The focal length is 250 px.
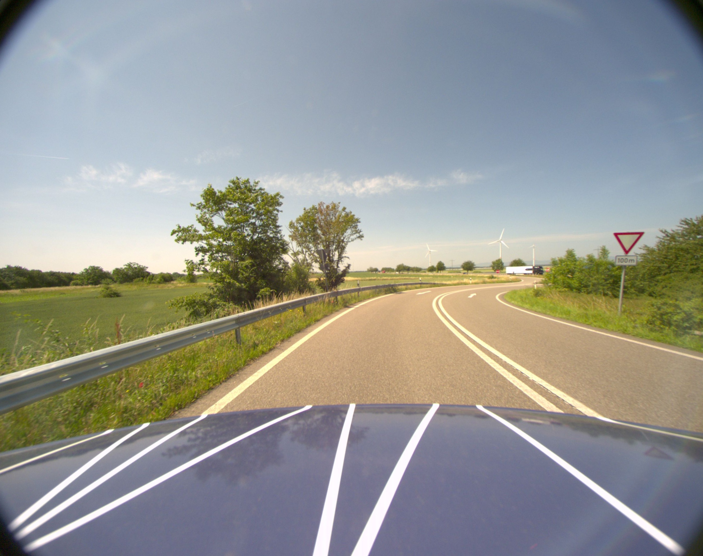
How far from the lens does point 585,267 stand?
25086mm

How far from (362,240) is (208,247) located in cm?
1446

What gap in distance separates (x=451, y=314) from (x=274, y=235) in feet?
34.2

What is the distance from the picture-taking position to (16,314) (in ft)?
103

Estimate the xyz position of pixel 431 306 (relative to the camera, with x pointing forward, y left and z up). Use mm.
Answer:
(13913, -4432, -1428)

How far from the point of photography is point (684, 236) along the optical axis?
84.0 ft

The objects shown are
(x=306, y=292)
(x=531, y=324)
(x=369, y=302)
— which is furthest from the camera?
(x=306, y=292)

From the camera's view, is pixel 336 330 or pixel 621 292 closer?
pixel 336 330

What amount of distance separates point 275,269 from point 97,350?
1330 centimetres

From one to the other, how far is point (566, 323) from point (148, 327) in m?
29.4

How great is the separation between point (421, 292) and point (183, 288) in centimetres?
7190

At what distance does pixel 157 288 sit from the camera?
71.3m

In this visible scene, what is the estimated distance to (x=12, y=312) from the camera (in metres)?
33.4

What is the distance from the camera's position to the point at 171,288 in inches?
2886

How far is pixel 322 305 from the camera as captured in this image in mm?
11628

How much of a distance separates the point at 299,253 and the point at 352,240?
15.9 feet

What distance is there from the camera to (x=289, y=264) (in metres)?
15.2

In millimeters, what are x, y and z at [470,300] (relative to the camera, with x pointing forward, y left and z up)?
(17564, -8370, -1405)

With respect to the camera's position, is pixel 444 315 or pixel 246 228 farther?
pixel 246 228

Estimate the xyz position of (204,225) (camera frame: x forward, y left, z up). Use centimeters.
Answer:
(1220, 736, 272)

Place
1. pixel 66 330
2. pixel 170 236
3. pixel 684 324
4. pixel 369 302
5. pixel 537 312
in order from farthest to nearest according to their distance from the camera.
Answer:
pixel 66 330
pixel 369 302
pixel 537 312
pixel 170 236
pixel 684 324

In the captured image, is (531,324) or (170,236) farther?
(170,236)

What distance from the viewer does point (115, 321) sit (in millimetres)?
26055
